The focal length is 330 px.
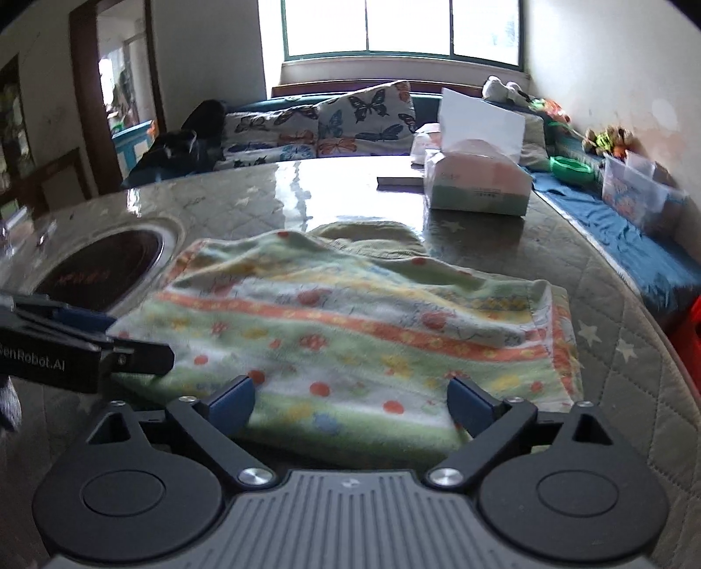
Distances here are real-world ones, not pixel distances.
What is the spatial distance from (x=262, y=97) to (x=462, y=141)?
1.91 metres

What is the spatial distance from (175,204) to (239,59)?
182.3cm

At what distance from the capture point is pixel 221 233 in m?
0.33

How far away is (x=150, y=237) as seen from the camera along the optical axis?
0.36m

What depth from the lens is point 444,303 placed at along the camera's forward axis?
0.19 metres

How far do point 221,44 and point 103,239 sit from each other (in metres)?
1.93

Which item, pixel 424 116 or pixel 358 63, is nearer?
pixel 424 116

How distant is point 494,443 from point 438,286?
156mm

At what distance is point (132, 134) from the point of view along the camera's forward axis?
2.49 m

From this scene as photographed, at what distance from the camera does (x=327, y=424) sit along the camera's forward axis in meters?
0.13

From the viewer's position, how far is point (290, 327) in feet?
0.59

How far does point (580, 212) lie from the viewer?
108.1 cm

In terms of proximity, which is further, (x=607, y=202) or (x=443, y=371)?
(x=607, y=202)

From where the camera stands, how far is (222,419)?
0.10 m

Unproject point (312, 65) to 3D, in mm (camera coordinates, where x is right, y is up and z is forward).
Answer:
(-296, 1853, 2037)

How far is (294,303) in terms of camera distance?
0.20 m

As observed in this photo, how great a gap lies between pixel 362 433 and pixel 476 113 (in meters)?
0.37

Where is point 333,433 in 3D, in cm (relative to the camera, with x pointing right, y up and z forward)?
(-0.7, -5.5, 13.1)

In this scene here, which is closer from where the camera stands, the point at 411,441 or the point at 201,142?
the point at 411,441

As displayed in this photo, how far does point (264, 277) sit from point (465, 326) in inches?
5.30

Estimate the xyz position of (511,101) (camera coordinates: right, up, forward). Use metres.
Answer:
(1.033, 1.301, 1.613)

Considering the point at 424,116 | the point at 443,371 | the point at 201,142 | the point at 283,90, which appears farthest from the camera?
the point at 283,90

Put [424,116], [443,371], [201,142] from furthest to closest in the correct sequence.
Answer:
[424,116] > [201,142] > [443,371]
